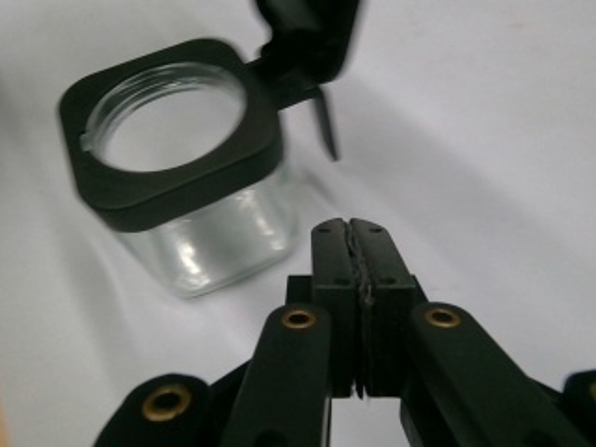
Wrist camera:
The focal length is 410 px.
3.4 centimeters — is the spot at (310,356) closer than that to the camera?
no
14 centimeters — is the spot at (148,28) closer than that to the camera?
no
6 centimeters — is the spot at (360,233) closer than that to the camera?
no
